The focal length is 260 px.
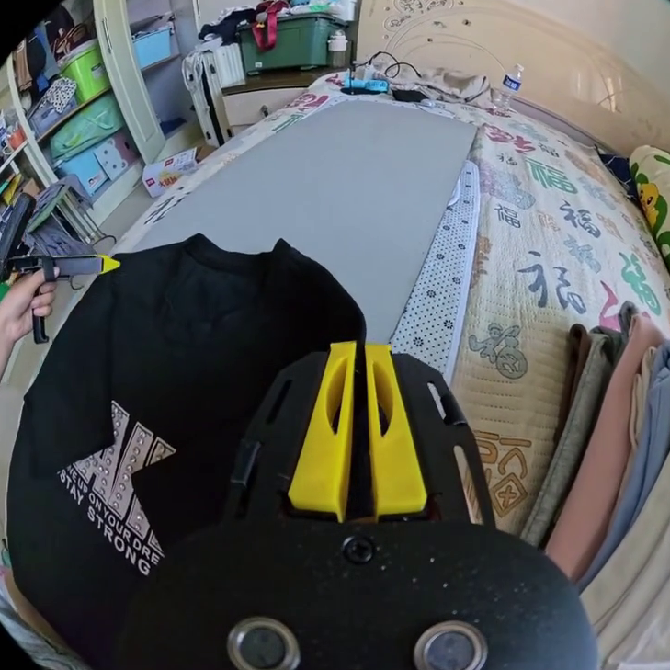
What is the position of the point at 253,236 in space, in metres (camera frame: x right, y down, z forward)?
(-0.122, -0.145, 0.364)

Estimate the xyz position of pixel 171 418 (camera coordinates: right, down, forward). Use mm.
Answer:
(-178, 86, 243)

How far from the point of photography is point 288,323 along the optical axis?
0.28 meters

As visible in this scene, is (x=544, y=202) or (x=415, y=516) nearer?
(x=415, y=516)

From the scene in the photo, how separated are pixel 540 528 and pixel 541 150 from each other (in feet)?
3.45

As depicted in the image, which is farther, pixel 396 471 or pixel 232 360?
pixel 232 360

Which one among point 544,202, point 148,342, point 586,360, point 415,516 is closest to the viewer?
point 415,516

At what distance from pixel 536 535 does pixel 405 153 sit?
26.51 inches

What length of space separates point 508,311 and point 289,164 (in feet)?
1.60

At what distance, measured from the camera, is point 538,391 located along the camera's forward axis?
0.751 ft

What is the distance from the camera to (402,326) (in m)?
0.28

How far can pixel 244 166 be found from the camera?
49.1cm

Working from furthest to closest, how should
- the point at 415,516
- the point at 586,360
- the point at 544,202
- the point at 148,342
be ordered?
the point at 544,202 > the point at 148,342 > the point at 586,360 > the point at 415,516

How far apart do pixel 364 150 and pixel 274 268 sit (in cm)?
39.5

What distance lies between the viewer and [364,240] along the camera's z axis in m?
0.34

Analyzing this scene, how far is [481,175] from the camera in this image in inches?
17.70

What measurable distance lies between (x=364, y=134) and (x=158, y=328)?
2.015ft

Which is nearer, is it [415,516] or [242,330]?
[415,516]

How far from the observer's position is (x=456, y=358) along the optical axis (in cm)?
25.7

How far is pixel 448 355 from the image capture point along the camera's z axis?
0.847ft

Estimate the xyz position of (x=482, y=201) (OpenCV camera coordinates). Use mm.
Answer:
(262, -251, 397)

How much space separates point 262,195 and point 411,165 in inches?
11.57

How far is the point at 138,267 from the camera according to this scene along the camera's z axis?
1.143ft
